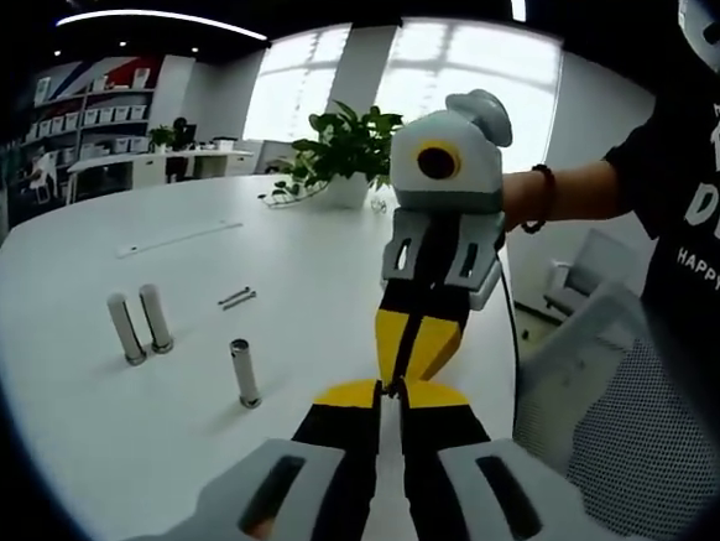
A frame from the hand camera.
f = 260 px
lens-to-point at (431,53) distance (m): 1.94
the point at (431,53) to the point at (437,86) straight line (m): 0.43
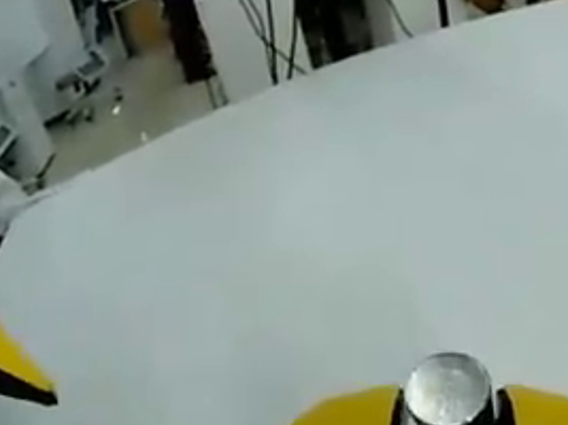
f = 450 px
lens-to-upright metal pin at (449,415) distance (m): 0.09
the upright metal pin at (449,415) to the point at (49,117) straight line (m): 4.11
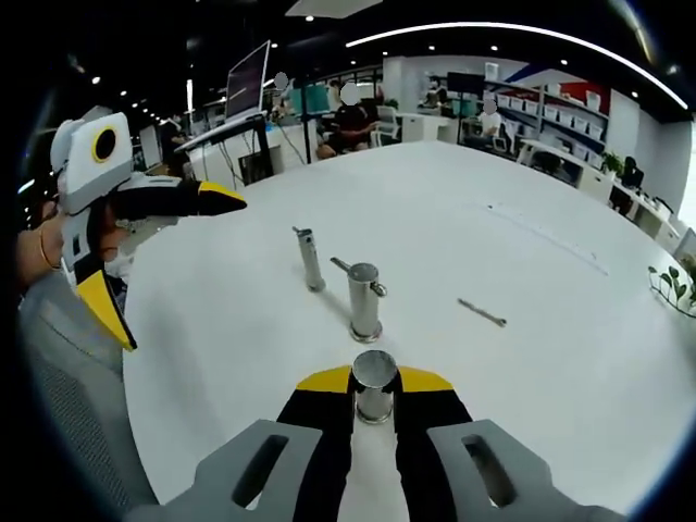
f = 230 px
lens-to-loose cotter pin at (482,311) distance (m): 0.19
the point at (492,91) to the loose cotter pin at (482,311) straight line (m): 5.55
